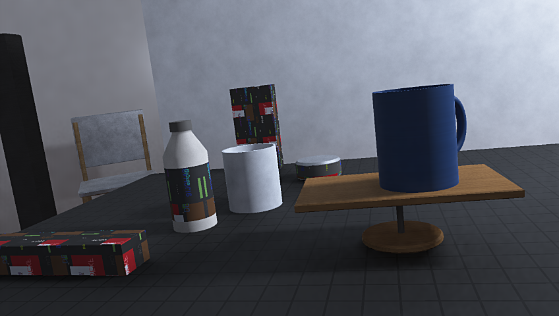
Operator: Under 0.3 metres from the camera, the mug at pixel (252, 178)?
Robot: nope
Operator: Under 0.48 metres from the camera, the can at pixel (318, 166)?
Robot: nope
Operator: Under 0.7 metres from the camera, pixel (28, 89)?
Robot: nope
Operator: Under 0.4 metres from the camera, the box at pixel (256, 117)?
Robot: nope
Operator: Under 0.3 metres from the camera, pixel (157, 226)?
Robot: nope
Operator: Under 0.6 metres from the camera, pixel (420, 195)?
Robot: yep
Operator: How much distance lies between the can at pixel (318, 166) and the box at pixel (256, 117), point to point? Report lengths in m.
Robot: 0.220 metres
Operator: Is pixel (214, 153) more remote from the camera than pixel (322, 198)?
Robot: yep
